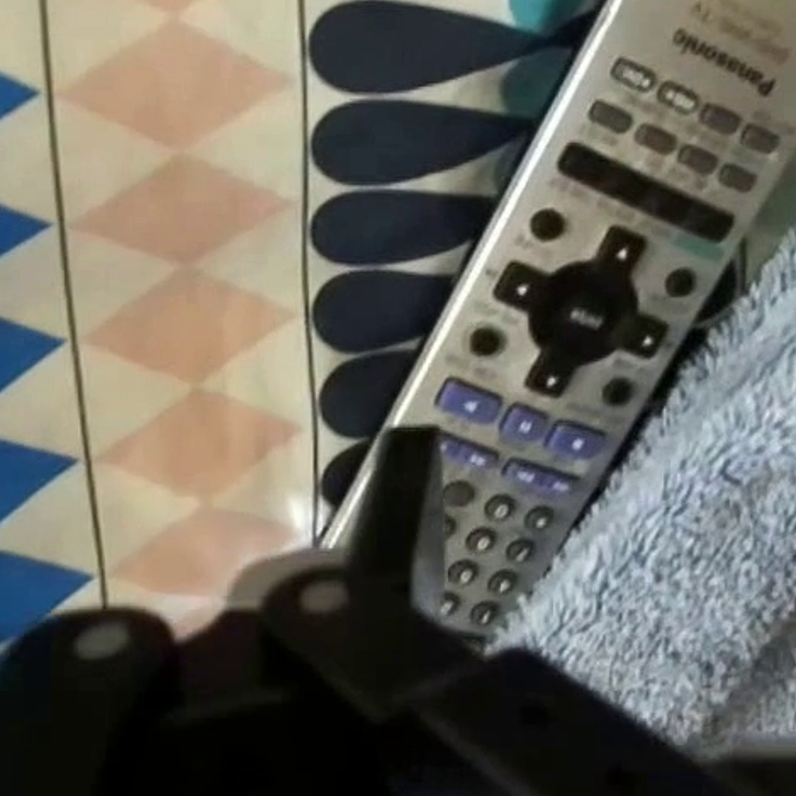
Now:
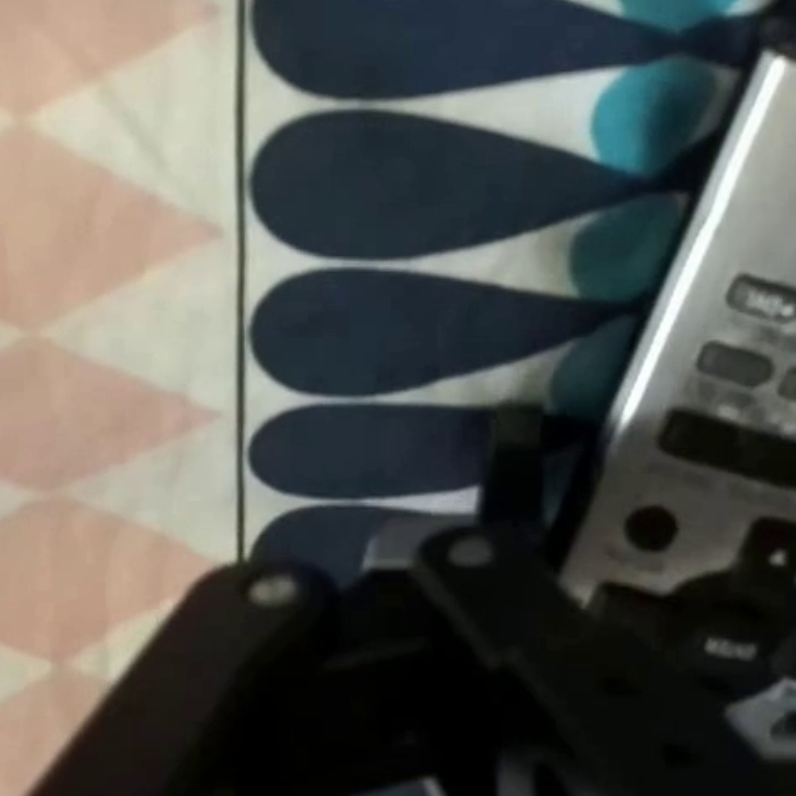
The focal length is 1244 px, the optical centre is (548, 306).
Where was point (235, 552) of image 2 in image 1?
[298, 308]
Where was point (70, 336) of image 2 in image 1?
[203, 152]
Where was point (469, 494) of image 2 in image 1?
[445, 258]
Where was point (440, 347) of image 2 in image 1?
[425, 150]
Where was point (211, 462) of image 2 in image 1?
[287, 238]
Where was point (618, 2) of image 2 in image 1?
out of view
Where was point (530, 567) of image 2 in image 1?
on the gripper
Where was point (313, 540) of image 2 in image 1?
[348, 299]
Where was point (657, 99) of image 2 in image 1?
out of view
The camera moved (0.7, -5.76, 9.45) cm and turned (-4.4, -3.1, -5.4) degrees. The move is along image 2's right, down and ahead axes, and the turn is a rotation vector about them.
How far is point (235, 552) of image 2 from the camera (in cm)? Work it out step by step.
In image 1: (298, 308)
Lens distortion: small
Corrected for the turn = (298, 308) rotated by (4.4, 3.1, 5.4) degrees = (372, 193)
Disparity in y = 193 − 552 = -359 px
Pixels from centre = 193 − 306 = -113 px
Depth = (focal length × move down − pixels from centre × move ahead) ÷ disparity = (1244 × (-5.76) − (-113) × 9.45) ÷ (-359) = (-7165.44 − (-1067.85)) ÷ (-359) = -6097.59 ÷ (-359) = 17.0 cm
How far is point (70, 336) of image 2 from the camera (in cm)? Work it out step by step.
In image 1: (203, 152)
Lens distortion: small
Corrected for the turn = (203, 152) rotated by (4.4, 3.1, 5.4) degrees = (291, 28)
Disparity in y = 28 − 336 = -308 px
Pixels from centre = 28 − 306 = -278 px
Depth = (focal length × move down − pixels from centre × move ahead) ÷ disparity = (1244 × (-5.76) − (-278) × 9.45) ÷ (-308) = (-7165.44 − (-2627.1)) ÷ (-308) = -4538.34 ÷ (-308) = 14.7 cm
